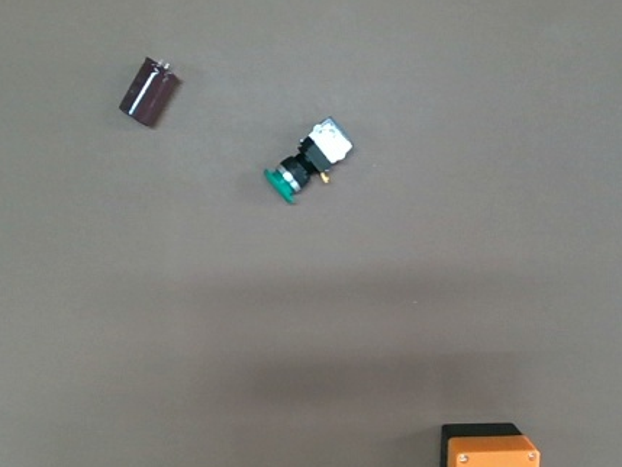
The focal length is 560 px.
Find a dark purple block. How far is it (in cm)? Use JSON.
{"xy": [154, 87], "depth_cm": 48.0}
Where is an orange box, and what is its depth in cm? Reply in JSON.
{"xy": [492, 461], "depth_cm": 51.7}
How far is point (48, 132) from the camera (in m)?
0.508
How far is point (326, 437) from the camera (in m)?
0.572
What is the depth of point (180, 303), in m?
0.542
